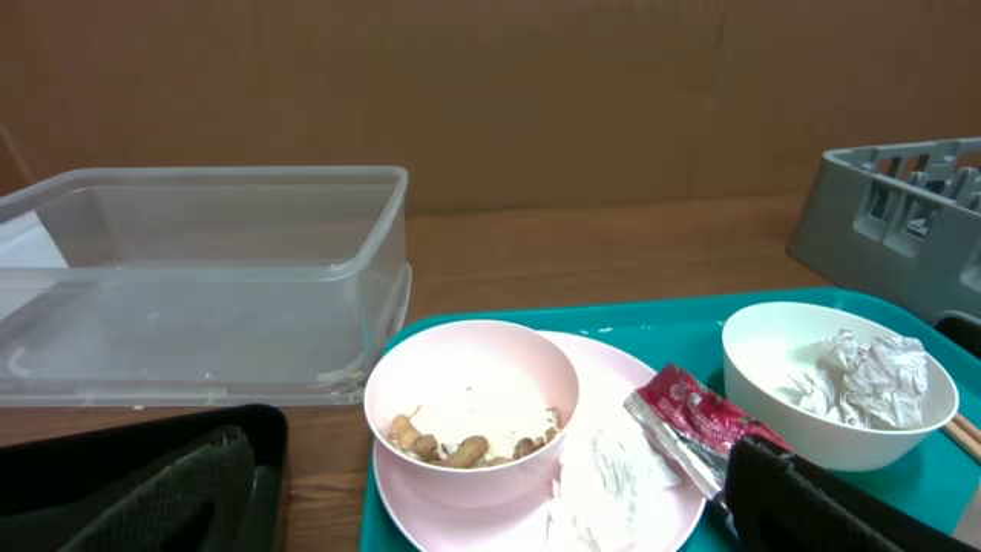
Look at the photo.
Operator: For alignment with the wider pale plate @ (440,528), what lateral step should the arm take? Give it in millimetres.
Robot: Left: 25 mm
Operator: What's the range from the camera to the bowl @ (492,354)? Give it in millimetres.
Robot: ~334 mm
Operator: Tool tip moves 50 mm along its heading. Still short of the wider pale plate afterwards?
Robot: Yes
